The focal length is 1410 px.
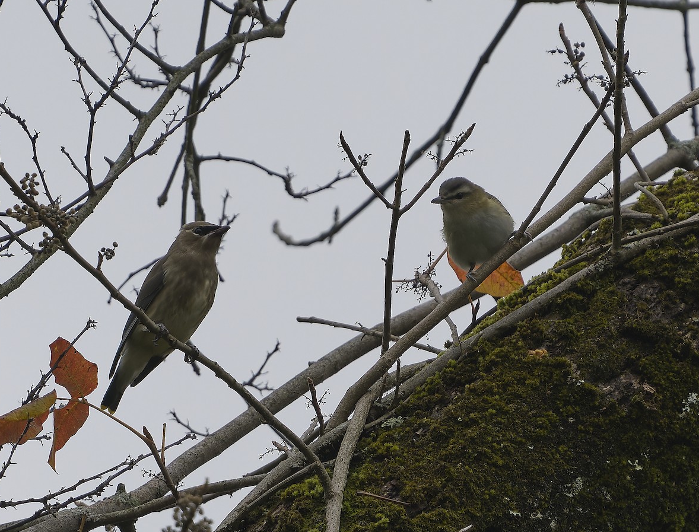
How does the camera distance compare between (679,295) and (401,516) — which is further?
(679,295)

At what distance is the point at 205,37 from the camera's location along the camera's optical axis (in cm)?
1173

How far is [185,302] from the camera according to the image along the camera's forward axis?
11.9 meters

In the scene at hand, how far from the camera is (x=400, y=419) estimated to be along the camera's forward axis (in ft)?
19.6

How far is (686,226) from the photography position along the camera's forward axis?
6338mm

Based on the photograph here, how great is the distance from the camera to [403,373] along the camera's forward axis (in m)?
7.12

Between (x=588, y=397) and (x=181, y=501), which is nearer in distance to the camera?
(x=181, y=501)

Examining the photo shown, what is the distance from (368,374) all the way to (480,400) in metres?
0.96

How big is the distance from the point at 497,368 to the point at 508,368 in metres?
0.07

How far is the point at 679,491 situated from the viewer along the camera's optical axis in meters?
5.11

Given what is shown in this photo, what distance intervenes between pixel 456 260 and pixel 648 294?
3795 mm

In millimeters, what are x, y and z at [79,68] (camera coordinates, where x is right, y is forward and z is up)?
(-1530, 7975, 1118)

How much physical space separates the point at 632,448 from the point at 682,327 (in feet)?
2.47

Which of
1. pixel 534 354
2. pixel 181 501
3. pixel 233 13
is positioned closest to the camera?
pixel 181 501

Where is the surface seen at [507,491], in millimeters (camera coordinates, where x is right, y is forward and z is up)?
(559, 5000, -800)

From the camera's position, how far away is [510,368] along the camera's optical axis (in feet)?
19.3

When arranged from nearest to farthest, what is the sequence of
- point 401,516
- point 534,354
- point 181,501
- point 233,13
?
point 181,501, point 401,516, point 534,354, point 233,13

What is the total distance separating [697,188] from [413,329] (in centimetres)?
183

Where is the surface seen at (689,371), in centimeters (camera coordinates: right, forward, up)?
(131, 543, -41)

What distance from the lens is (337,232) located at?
11.5 metres

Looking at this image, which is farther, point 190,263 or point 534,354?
point 190,263

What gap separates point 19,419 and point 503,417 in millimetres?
2007

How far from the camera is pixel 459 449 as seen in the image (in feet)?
17.4
